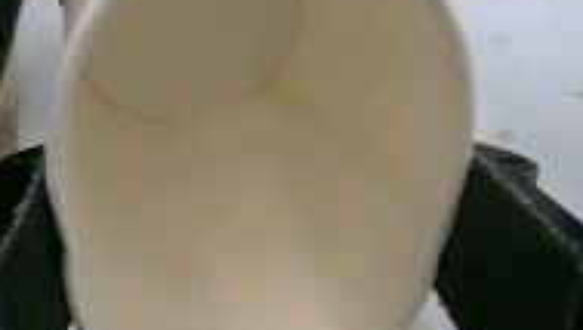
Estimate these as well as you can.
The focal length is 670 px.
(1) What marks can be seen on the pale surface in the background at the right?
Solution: A few small faint specks
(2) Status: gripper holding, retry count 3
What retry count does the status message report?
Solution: The status message reports a retry count of 3.
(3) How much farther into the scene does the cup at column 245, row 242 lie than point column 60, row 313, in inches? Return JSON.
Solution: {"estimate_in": 1.7}
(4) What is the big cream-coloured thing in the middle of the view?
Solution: It looks like an empty cup, seen through its open top.
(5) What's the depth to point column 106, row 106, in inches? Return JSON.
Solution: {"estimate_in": 6.0}
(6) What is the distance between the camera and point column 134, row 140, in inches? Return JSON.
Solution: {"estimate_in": 5.8}
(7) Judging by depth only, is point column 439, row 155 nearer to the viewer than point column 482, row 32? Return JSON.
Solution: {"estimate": true}
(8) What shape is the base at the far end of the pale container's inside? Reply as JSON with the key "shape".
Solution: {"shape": "round"}
